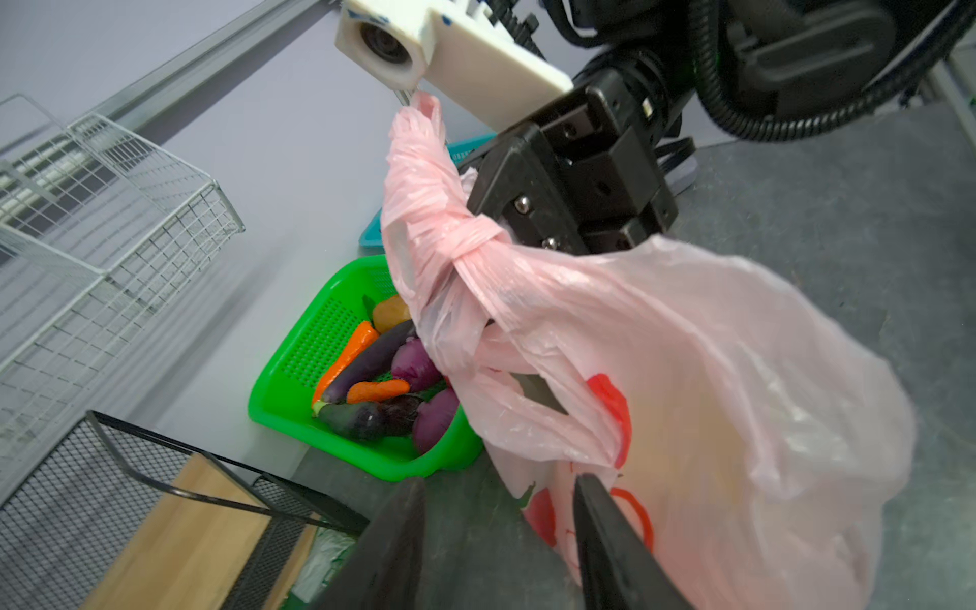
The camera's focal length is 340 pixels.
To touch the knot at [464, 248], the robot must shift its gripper 8 mm to the left, 51 mm up and 48 mm forward.
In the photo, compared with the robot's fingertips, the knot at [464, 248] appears higher.
